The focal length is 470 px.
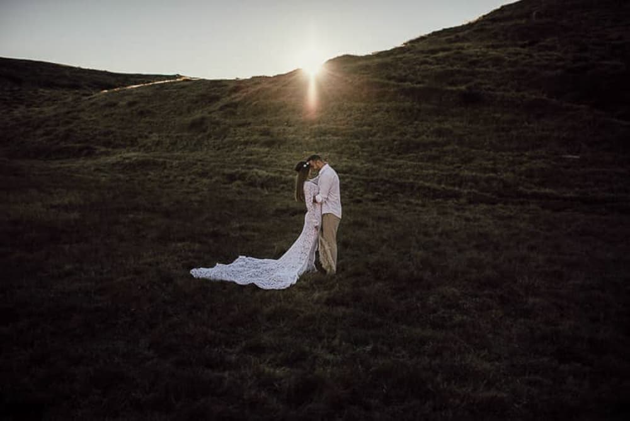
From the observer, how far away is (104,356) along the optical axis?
8.25 metres

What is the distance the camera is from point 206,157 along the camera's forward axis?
37.0m

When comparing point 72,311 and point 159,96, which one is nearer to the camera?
point 72,311

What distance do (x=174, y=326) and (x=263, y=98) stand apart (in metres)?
42.6

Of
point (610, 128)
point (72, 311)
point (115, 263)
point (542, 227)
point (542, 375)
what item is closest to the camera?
point (542, 375)

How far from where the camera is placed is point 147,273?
12.9 m

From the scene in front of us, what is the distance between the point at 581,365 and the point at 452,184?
1998 centimetres

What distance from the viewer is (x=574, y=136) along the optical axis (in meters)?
33.1

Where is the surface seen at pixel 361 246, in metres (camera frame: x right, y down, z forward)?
(1.66, 1.28, 16.75)

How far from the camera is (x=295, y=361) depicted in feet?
27.9

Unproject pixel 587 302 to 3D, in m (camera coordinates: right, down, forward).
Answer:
(6.81, 2.31, 11.69)

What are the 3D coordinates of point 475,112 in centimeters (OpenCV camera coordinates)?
(1315, -800, 3819)

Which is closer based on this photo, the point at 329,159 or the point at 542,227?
the point at 542,227

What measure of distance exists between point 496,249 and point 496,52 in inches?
1530

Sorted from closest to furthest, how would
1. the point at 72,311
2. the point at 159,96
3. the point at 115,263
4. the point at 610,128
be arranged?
1. the point at 72,311
2. the point at 115,263
3. the point at 610,128
4. the point at 159,96

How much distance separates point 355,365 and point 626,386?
14.4 feet

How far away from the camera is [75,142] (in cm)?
4578

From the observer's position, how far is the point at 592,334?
379 inches

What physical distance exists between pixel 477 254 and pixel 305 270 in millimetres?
6091

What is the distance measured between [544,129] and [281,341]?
31.9m

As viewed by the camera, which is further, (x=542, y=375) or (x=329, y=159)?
(x=329, y=159)

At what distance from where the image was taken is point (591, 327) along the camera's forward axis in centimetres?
1005

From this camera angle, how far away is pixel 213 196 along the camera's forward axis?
83.8 ft
